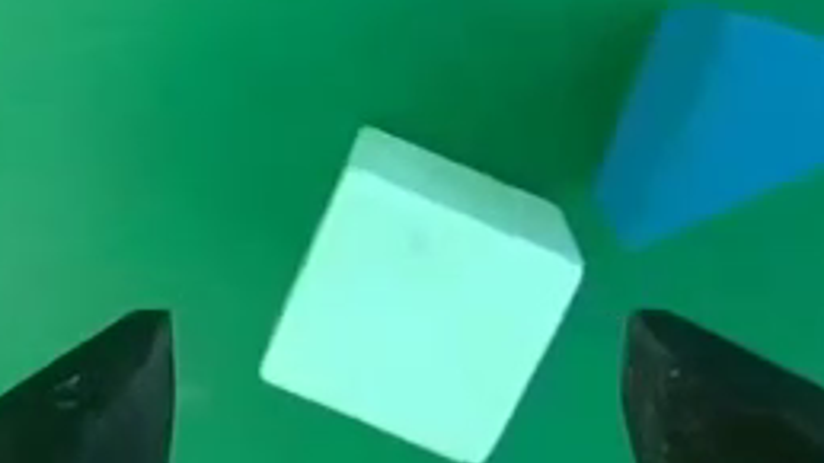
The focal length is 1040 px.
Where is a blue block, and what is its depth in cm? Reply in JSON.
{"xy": [761, 106], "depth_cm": 11.2}
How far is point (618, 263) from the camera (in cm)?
14.9
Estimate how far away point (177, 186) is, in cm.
15.4
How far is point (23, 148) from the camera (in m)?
0.15
